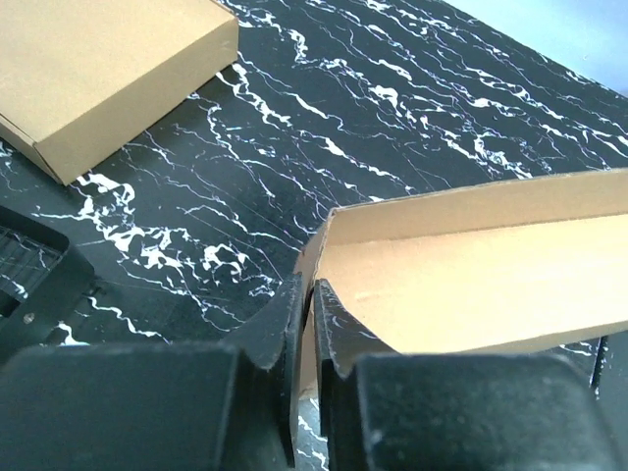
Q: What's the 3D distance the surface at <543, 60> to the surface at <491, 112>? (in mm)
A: 176
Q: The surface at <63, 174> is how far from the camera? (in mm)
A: 363
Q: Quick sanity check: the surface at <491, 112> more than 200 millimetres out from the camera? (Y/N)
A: Y
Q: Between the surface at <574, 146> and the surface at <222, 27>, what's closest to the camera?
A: surface at <222, 27>
